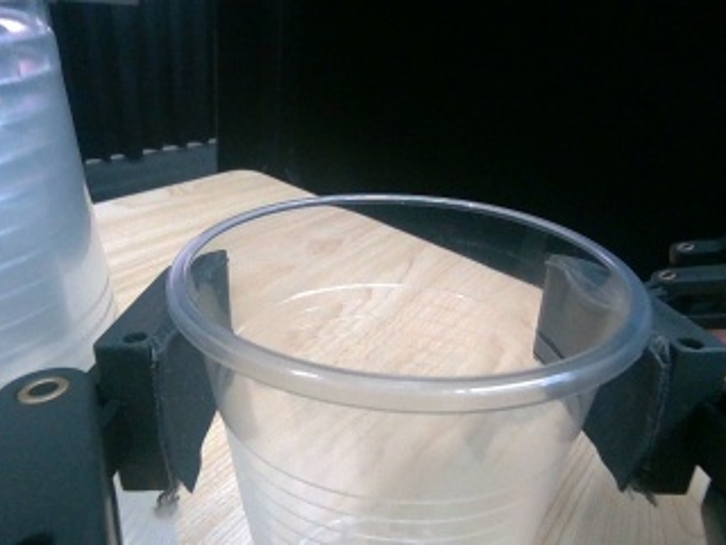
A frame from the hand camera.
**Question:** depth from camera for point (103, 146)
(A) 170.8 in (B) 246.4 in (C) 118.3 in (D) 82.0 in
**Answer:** (D)

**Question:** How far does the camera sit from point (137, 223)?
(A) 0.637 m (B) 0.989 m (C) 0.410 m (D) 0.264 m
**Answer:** (C)

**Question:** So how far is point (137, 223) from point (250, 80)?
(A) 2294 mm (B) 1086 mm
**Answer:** (B)

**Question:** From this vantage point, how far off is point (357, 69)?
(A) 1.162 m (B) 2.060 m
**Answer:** (A)

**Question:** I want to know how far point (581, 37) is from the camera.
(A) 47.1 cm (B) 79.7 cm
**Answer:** (B)

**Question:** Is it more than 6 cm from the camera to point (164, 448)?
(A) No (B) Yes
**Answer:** (B)

